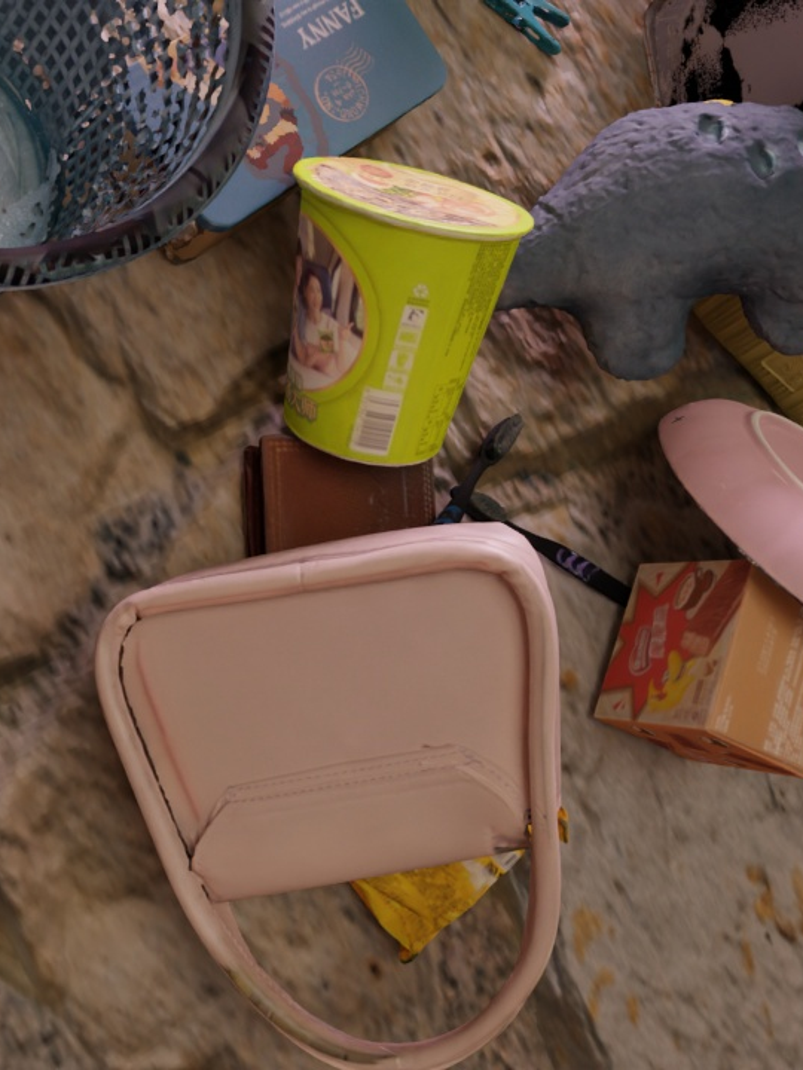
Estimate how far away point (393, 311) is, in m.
0.591
